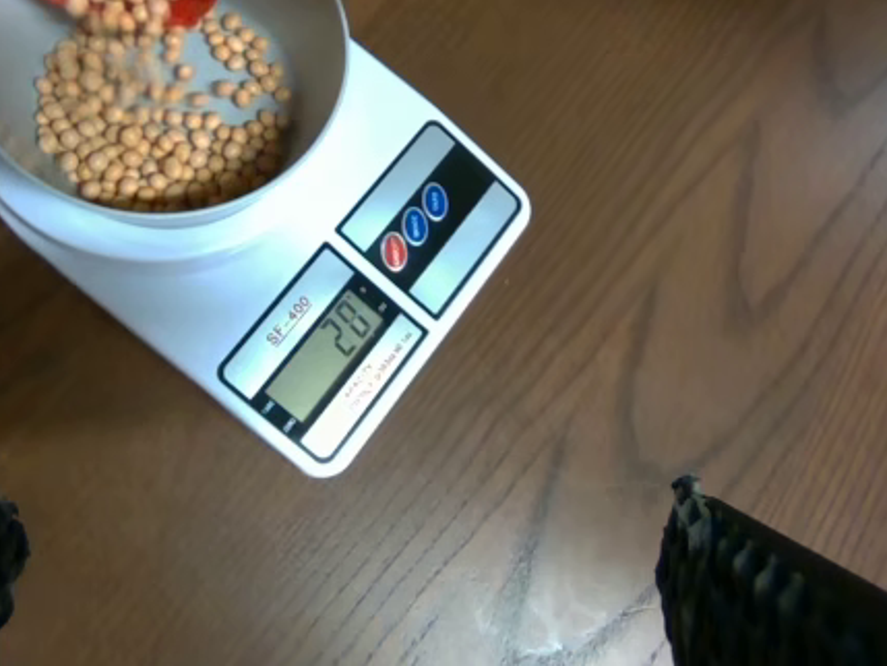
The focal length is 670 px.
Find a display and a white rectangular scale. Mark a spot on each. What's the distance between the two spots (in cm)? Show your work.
Display: at (348, 325), depth ~ 26.5 cm
White rectangular scale: at (302, 323), depth ~ 26.1 cm
Offset in the image plane ~ 1.8 cm
Depth offset = 26.5 - 26.1 = 0.4 cm
Total distance = sqrt(offset in the image plane**2 + depth offset**2) = sqrt(1.8**2 + 0.4**2) = 1.8 cm
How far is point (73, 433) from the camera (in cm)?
25.6
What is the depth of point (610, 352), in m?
0.302
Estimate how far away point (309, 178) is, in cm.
27.2
